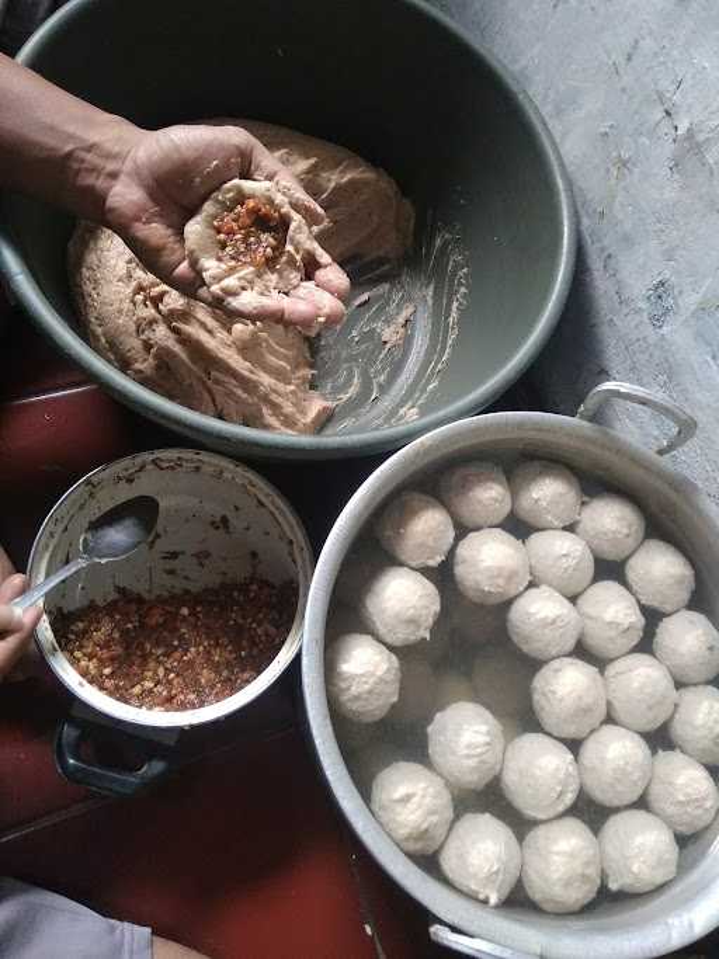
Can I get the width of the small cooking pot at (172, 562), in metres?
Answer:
0.204 metres
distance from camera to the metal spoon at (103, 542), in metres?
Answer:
0.903 metres.
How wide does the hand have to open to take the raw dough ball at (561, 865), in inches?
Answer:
roughly 2.3 inches
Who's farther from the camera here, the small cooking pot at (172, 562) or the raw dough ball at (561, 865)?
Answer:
It's the small cooking pot.
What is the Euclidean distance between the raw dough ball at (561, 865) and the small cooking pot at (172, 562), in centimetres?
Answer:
About 36.6 centimetres.
